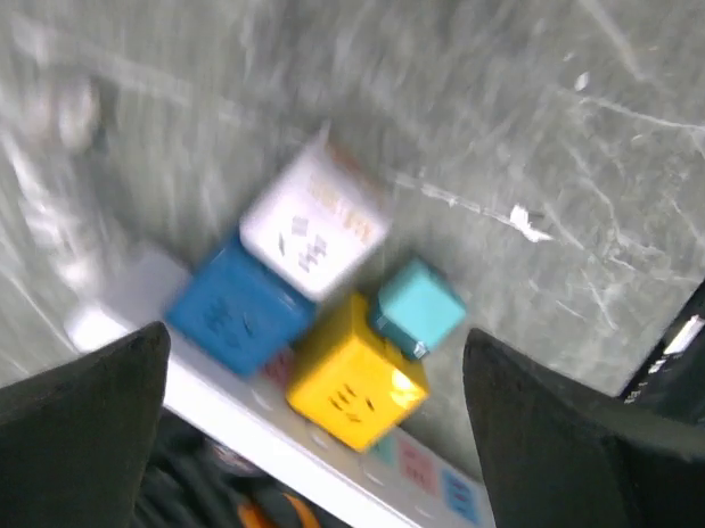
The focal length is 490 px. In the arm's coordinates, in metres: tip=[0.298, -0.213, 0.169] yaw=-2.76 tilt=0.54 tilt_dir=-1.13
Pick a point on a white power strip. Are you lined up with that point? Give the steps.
White power strip: pixel (392, 489)
Going straight down, the gripper lands at: (330, 243)
Error right in the image ≈ 0.038 m
Error up in the image ≈ -0.155 m
Image right, in the arm's axes = (cos(yaw), sin(yaw)) = (cos(-2.76), sin(-2.76)) = (-0.928, -0.372)
Image up, in the arm's axes = (-sin(yaw), cos(yaw)) = (0.372, -0.928)
Move = error right × image right + error up × image up = 0.038 × (-0.928, -0.372) + (-0.155) × (0.372, -0.928) = (-0.093, 0.130) m
Target = tip + move = (0.298, -0.213) + (-0.093, 0.130) = (0.205, -0.083) m
Length of the move = √((-0.093)² + 0.130²) = 0.160 m
Lined up (within 0.02 m)? 0.160 ≥ 0.02, so no
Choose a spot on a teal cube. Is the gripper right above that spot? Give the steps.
Teal cube: pixel (419, 312)
Going straight down, the gripper lands at: (330, 243)
Error right in the image ≈ 0.049 m
Error up in the image ≈ -0.045 m
Image right, in the arm's axes = (cos(yaw), sin(yaw)) = (cos(-2.76), sin(-2.76)) = (-0.928, -0.372)
Image up, in the arm's axes = (-sin(yaw), cos(yaw)) = (0.372, -0.928)
Move = error right × image right + error up × image up = 0.049 × (-0.928, -0.372) + (-0.045) × (0.372, -0.928) = (-0.062, 0.024) m
Target = tip + move = (0.298, -0.213) + (-0.062, 0.024) = (0.236, -0.189) m
Length of the move = √((-0.062)² + 0.024²) = 0.066 m
Lined up (within 0.02 m)? 0.066 ≥ 0.02, so no
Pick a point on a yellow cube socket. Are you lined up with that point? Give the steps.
Yellow cube socket: pixel (359, 386)
Going straight down, the gripper lands at: (330, 243)
Error right in the image ≈ 0.016 m
Error up in the image ≈ -0.084 m
Image right, in the arm's axes = (cos(yaw), sin(yaw)) = (cos(-2.76), sin(-2.76)) = (-0.928, -0.372)
Image up, in the arm's axes = (-sin(yaw), cos(yaw)) = (0.372, -0.928)
Move = error right × image right + error up × image up = 0.016 × (-0.928, -0.372) + (-0.084) × (0.372, -0.928) = (-0.046, 0.072) m
Target = tip + move = (0.298, -0.213) + (-0.046, 0.072) = (0.252, -0.141) m
Length of the move = √((-0.046)² + 0.072²) = 0.085 m
Lined up (within 0.02 m)? 0.085 ≥ 0.02, so no
